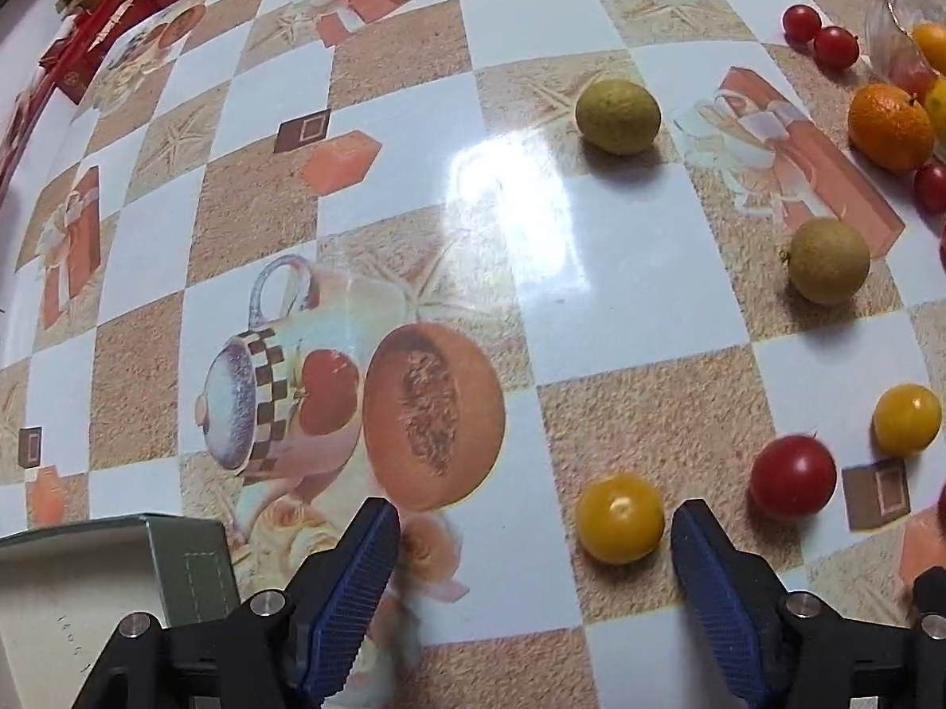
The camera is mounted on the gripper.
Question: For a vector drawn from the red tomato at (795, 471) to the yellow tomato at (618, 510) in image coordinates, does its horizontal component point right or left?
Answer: Left.

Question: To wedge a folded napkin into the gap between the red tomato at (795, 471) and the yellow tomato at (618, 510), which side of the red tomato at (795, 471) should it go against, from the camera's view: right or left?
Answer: Left.

